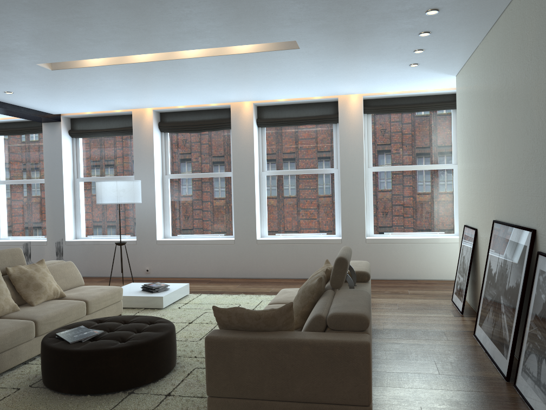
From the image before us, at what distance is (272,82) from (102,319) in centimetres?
390

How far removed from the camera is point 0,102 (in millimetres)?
7470

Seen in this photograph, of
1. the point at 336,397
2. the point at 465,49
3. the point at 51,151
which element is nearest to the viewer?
the point at 336,397

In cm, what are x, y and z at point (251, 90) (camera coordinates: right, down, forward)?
(-33, -170, 715)

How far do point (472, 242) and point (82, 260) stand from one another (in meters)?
6.77

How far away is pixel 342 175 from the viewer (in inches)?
312

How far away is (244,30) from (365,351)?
3170 mm

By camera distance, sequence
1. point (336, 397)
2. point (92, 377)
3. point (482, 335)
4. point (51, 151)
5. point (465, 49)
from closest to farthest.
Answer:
1. point (336, 397)
2. point (92, 377)
3. point (482, 335)
4. point (465, 49)
5. point (51, 151)

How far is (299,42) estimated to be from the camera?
4.95 meters

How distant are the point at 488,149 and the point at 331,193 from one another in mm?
3620

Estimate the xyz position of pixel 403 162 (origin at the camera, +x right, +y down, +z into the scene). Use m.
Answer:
(2.19, -0.71, 8.08)

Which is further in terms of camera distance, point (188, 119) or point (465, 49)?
point (188, 119)

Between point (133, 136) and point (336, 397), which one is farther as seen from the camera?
point (133, 136)

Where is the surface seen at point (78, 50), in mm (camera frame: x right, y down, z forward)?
(-2034, -1610, 5022)

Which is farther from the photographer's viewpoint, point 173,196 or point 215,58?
point 173,196

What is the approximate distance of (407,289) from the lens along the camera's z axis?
23.1 ft

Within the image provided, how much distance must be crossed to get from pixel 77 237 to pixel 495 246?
7596mm

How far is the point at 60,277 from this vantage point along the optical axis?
5.56m

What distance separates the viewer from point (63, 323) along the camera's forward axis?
185 inches

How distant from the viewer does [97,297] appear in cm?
530

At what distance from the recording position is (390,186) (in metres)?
8.10

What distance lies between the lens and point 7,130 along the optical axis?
9.40 meters

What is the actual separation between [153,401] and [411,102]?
634cm
